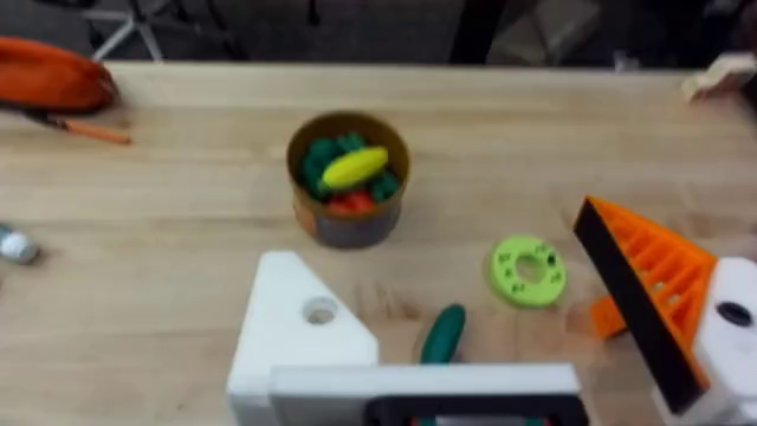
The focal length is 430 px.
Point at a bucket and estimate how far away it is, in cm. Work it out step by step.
Pixel: (345, 231)
Edge pixels: (348, 113), (348, 247)
Apparent size = 247 - 113 = 134 px
True size ≈ 16.2 cm
Distance = focal length × true size / apparent size = 430 × 16.2 / 134 = 52.0 cm
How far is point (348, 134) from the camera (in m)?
0.53
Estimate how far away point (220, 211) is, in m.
0.59
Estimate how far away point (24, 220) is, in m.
0.55
